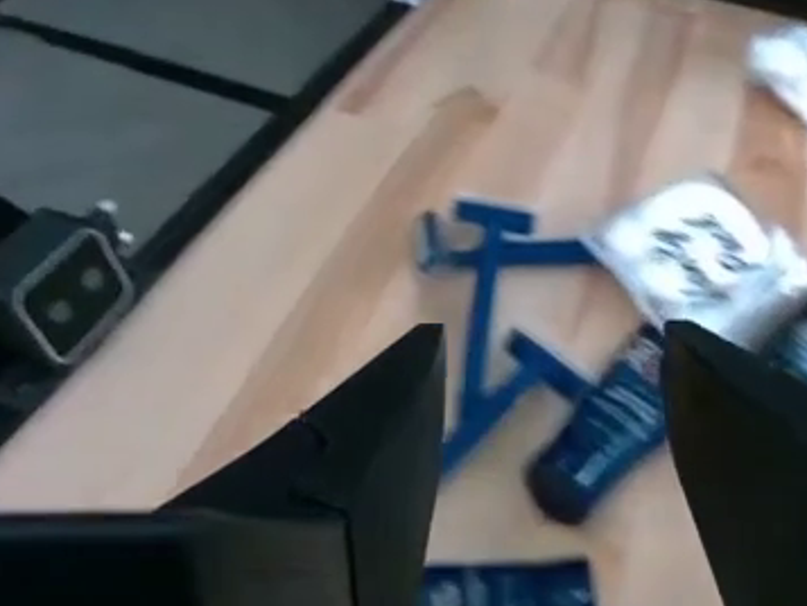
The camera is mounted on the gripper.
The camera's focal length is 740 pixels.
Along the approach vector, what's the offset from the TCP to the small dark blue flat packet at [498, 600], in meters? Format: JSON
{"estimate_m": 0.094}
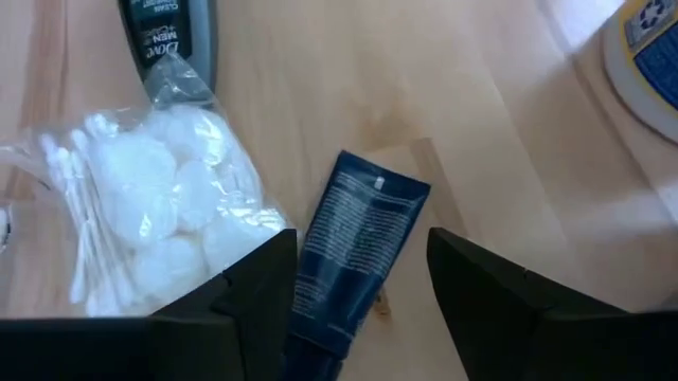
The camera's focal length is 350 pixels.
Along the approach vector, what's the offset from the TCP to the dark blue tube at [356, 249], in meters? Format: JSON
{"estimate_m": 0.025}
